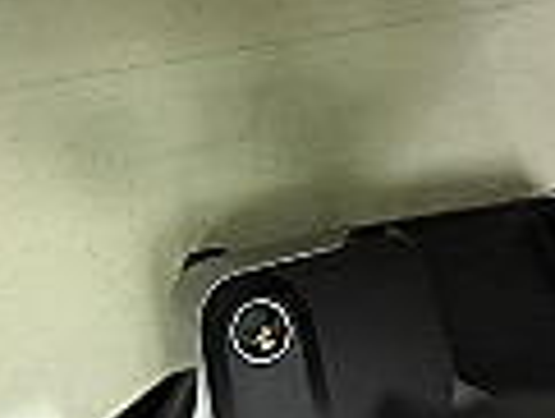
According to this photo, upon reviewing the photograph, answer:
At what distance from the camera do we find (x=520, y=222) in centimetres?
50.6

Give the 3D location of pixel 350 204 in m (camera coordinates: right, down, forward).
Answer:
(0.126, -0.008, 0.728)

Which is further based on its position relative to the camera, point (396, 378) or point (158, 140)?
point (158, 140)

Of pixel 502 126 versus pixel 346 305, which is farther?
pixel 502 126

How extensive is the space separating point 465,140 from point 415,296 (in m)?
0.498

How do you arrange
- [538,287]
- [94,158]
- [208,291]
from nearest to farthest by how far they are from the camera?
[208,291], [538,287], [94,158]

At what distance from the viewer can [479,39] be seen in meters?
0.837

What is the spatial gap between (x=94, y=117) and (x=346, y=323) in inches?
20.63

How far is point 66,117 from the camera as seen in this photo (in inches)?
25.87

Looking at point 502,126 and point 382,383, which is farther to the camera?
point 502,126

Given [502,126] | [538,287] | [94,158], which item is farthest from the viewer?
[502,126]

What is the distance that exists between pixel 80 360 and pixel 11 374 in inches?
3.84

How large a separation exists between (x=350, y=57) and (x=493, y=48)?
298 mm

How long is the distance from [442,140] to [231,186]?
0.404m

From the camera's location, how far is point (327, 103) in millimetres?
750

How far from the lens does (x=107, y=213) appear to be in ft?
2.117

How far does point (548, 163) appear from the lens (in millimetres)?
832

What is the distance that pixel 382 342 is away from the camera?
388 mm

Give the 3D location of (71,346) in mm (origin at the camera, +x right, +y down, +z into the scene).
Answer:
(-309, 206, 607)

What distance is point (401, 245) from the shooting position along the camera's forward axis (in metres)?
0.417

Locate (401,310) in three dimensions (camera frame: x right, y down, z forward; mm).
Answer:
(117, 96, 400)

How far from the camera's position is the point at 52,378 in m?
0.597

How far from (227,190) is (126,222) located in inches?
6.65
